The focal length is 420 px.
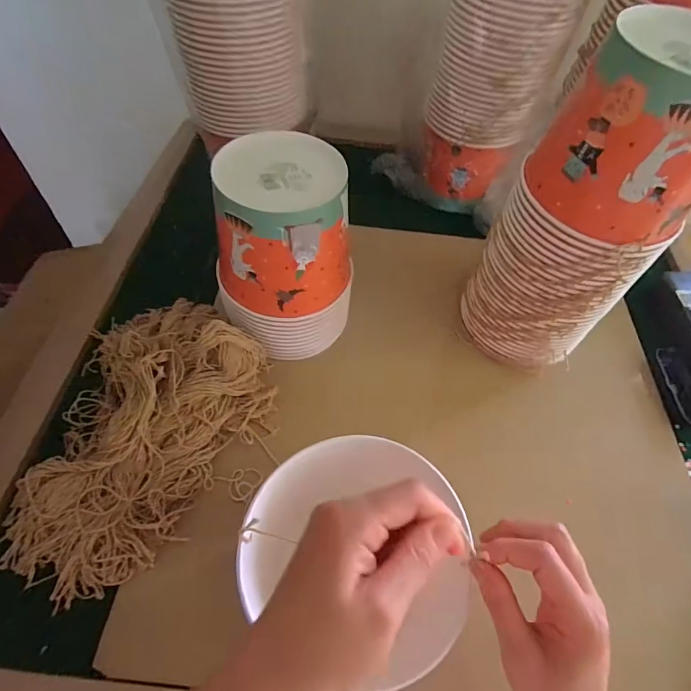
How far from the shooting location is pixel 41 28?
96.4 centimetres

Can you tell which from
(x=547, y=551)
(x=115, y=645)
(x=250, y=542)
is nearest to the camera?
(x=547, y=551)

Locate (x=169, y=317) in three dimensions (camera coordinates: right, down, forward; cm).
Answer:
(-20.8, -3.3, 49.8)

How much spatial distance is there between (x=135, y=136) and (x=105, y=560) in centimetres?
128.4

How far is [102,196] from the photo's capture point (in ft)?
4.035

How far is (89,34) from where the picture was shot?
1.065 metres

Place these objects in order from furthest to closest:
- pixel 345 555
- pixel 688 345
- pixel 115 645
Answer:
1. pixel 688 345
2. pixel 115 645
3. pixel 345 555

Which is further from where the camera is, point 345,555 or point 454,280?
point 454,280

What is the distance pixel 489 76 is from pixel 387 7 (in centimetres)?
31.1

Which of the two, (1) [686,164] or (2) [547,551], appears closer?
(2) [547,551]

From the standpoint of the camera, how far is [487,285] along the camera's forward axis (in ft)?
1.688

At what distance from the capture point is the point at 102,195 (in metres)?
1.231

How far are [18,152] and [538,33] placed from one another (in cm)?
107.9

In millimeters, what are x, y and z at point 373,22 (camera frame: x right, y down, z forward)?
(48, -561, 732)

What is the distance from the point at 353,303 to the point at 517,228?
0.269 metres

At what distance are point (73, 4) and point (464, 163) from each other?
3.461 feet

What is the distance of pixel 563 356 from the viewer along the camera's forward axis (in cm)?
53.5

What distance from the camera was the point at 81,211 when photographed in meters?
1.173

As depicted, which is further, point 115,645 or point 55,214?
point 55,214

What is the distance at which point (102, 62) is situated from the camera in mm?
1120

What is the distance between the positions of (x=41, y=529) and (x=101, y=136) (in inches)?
45.86

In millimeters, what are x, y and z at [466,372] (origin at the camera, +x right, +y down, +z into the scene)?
(180, 40, 630)

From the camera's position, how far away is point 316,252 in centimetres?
41.3
